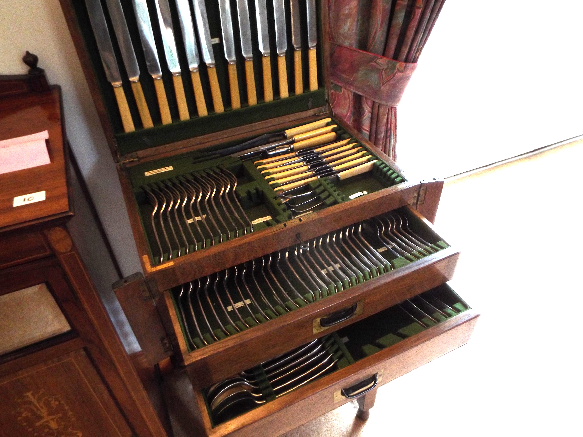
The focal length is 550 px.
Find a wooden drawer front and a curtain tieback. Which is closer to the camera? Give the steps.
Wooden drawer front: pixel (300, 317), depth ≈ 81.1 cm
Curtain tieback: pixel (369, 74), depth ≈ 115.8 cm
Depths: 81.1 < 115.8
Answer: wooden drawer front
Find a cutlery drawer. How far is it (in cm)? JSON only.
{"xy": [297, 316], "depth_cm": 81.3}
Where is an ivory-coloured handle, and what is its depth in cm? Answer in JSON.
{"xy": [123, 109], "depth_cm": 93.3}
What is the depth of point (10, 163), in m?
0.730
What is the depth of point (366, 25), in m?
1.129
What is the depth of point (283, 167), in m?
0.985
